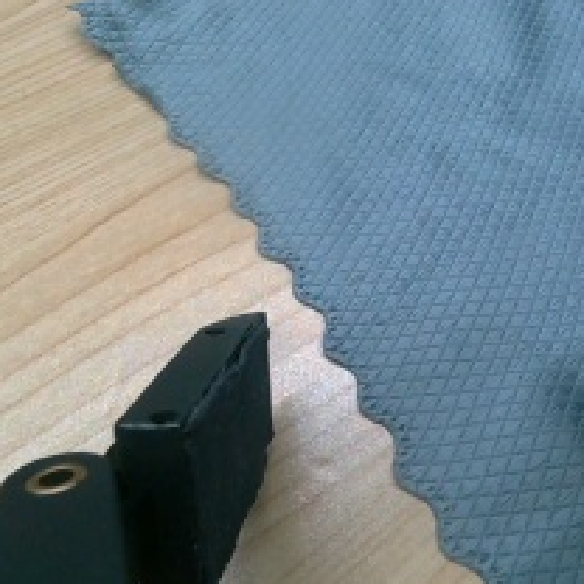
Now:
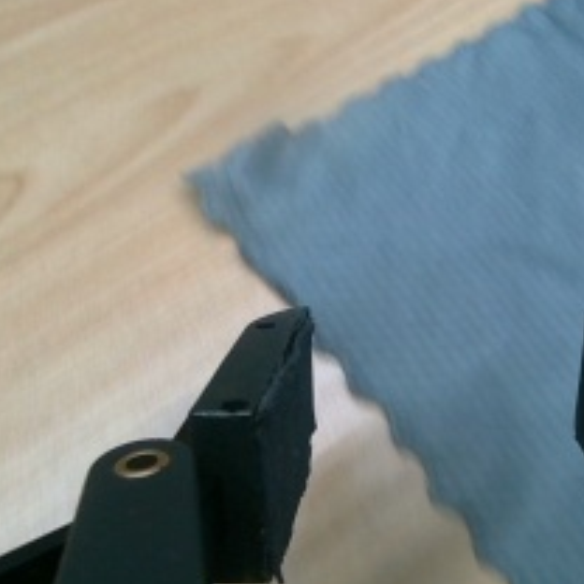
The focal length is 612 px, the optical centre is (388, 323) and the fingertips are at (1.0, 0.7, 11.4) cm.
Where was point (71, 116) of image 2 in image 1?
out of view
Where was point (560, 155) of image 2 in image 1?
out of view
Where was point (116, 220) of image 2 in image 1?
[7, 49]
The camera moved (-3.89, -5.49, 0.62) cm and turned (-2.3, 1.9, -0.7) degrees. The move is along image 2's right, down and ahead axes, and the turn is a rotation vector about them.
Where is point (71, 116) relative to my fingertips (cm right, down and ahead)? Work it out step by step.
In image 1: out of view, so can't triangulate
Depth ≈ 16.3 cm
Right of the camera = (x - centre x) * depth / focal length = (71 - 388) * 16.3 / 612 = -8.4 cm
Down from the camera = (y - centre y) * depth / focal length = (116 - 323) * 16.3 / 612 = -5.5 cm
From the fingertips = (right, down, depth) - fingertips = (-8.4, -5.5, 16.3) - (1.0, 0.7, 11.4) = (-9.4, -6.2, 4.9) cm
Between the fingers? no
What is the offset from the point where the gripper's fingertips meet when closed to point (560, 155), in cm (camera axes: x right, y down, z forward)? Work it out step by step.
In image 1: out of view, so can't triangulate
Depth ≈ 16.3 cm
Right of the camera = (x - centre x) * depth / focal length = (560 - 388) * 16.3 / 612 = 4.6 cm
Down from the camera = (y - centre y) * depth / focal length = (155 - 323) * 16.3 / 612 = -4.5 cm
From the fingertips = (right, down, depth) - fingertips = (4.6, -4.5, 16.3) - (1.0, 0.7, 11.4) = (3.6, -5.2, 4.9) cm
Between the fingers? no
